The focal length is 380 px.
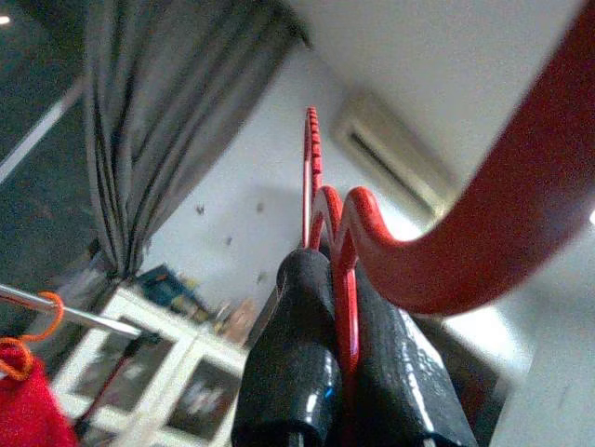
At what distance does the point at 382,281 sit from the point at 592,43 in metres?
0.044

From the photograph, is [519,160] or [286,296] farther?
[286,296]

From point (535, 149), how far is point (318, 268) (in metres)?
0.044

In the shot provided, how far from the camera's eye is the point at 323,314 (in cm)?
6.7

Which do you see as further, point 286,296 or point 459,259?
point 286,296

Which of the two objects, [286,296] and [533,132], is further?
[286,296]

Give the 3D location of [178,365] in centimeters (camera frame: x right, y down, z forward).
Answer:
(-39.4, 43.8, 121.3)

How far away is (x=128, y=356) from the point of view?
66.8cm

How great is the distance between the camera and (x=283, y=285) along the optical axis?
0.080 m

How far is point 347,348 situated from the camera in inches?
2.43

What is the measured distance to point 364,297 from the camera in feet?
0.225

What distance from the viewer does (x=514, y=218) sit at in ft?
0.163

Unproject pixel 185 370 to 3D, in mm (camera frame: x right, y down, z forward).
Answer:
(-374, 457, 1225)

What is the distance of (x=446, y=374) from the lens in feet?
0.204

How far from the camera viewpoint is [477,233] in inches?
2.00

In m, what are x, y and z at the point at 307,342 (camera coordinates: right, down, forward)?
(0.001, 0.018, 0.061)

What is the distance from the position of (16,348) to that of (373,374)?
24.90 inches

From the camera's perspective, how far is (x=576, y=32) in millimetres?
51
